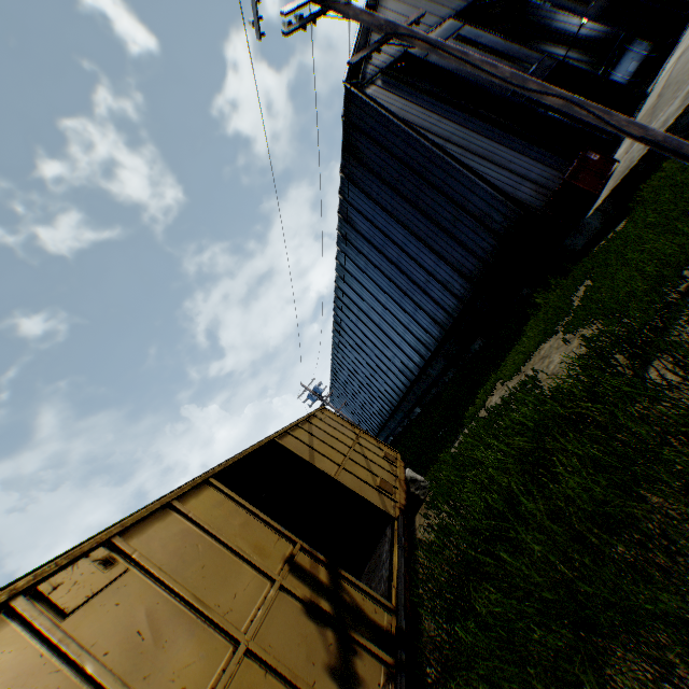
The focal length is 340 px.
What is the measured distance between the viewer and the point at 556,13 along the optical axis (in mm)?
26156

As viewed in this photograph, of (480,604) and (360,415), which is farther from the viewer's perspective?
(360,415)

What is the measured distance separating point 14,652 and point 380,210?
18564 mm

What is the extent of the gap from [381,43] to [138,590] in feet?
26.8

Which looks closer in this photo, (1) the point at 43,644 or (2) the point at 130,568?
(1) the point at 43,644

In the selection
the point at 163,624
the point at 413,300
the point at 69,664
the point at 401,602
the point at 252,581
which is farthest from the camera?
the point at 413,300

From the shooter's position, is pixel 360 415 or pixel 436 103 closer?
pixel 436 103

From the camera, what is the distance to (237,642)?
303cm

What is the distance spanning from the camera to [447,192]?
13984mm

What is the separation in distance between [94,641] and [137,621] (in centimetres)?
32

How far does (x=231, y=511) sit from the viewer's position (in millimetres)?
4617

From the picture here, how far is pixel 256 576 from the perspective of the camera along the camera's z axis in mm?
3832

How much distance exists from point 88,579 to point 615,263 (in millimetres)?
9619

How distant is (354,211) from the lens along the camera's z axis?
65.1ft

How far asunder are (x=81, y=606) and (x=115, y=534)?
72cm

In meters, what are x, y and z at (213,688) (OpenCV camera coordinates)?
(-1.00, 2.62, 2.63)

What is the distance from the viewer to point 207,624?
3.05 metres

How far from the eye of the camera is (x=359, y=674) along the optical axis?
11.1 ft

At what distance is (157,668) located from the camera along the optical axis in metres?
2.56

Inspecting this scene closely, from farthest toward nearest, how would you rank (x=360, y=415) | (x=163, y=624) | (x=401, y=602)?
(x=360, y=415) → (x=401, y=602) → (x=163, y=624)

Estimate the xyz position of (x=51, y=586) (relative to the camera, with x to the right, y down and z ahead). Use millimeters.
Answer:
(-2257, 1859, 2650)

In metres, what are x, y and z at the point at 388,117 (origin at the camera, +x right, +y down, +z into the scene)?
(1.77, -9.18, 13.95)

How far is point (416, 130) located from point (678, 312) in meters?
13.0
